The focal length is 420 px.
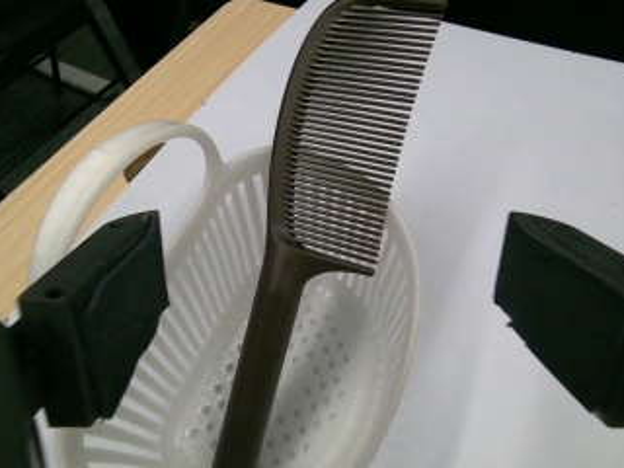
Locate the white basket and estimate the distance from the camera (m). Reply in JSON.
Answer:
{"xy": [211, 322], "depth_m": 0.209}

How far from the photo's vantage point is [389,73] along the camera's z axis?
10.3 centimetres

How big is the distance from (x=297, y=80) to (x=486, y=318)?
187mm

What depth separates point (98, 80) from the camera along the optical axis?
1.35 meters

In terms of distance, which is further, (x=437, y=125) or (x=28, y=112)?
(x=28, y=112)

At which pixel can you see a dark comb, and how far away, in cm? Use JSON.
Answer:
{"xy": [338, 147], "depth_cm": 10.5}

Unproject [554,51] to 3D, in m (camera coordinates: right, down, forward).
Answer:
(0.210, -0.158, 0.369)

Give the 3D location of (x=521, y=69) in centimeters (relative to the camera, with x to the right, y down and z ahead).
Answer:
(17.6, -13.8, 35.7)

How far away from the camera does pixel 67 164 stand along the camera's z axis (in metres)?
0.34

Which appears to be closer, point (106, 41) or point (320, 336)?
point (320, 336)

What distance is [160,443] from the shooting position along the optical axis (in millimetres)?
191

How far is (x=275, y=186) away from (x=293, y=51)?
30.5cm

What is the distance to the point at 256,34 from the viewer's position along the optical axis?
421 millimetres

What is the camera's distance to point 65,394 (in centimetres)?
6.8

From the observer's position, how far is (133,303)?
0.269ft

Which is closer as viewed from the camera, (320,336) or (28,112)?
(320,336)

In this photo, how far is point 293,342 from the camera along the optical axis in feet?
0.74

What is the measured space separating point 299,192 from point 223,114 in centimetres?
25.0

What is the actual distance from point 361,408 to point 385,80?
16.3 cm
